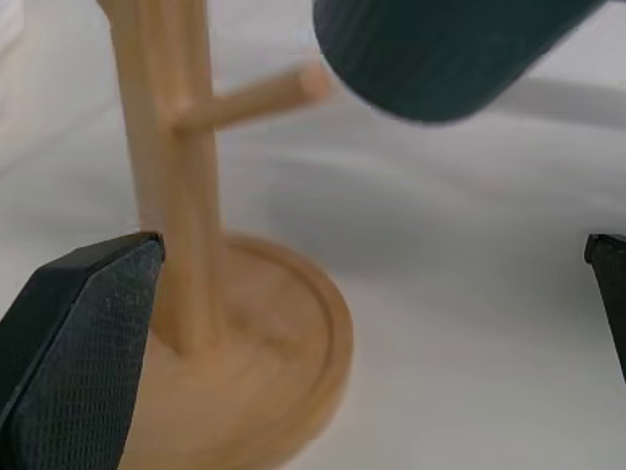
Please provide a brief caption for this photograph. Robot gripper near a wooden stand
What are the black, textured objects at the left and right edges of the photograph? They are the fingers of a gripper.
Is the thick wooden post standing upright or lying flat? Standing upright
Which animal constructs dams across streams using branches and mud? The beaver constructs dams across streams using branches and mud.
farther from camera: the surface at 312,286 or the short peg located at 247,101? surface at 312,286
